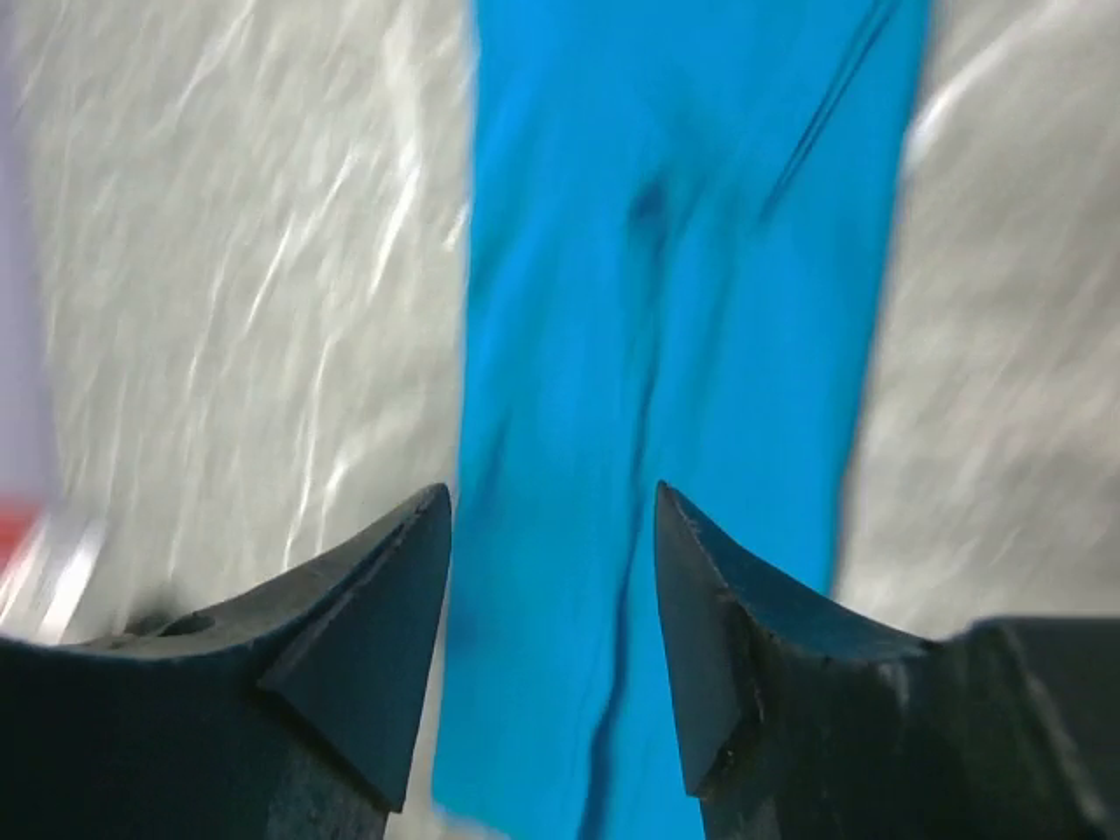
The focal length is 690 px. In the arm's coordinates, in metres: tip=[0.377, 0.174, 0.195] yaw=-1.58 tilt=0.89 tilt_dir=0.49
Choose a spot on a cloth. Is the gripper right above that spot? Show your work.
Cloth: pixel (686, 161)
Where the gripper would land: (778, 415)
Offset right in the image ≈ -0.043 m
Offset up in the image ≈ 0.113 m
Image right, in the arm's axes = (cos(yaw), sin(yaw)) = (cos(-1.58), sin(-1.58)) = (-0.009, -1.000)
Image up, in the arm's axes = (-sin(yaw), cos(yaw)) = (1.000, -0.009)
Move = offset right × image right + offset up × image up = -0.043 × (-0.009, -1.000) + 0.113 × (1.000, -0.009) = (0.113, 0.042) m
New position = tip + move = (0.377, 0.174) + (0.113, 0.042) = (0.490, 0.216) m
Distance to move = √(0.113² + 0.042²) = 0.121 m
Lined up (within 0.02 m)? 0.121 ≥ 0.02, so no
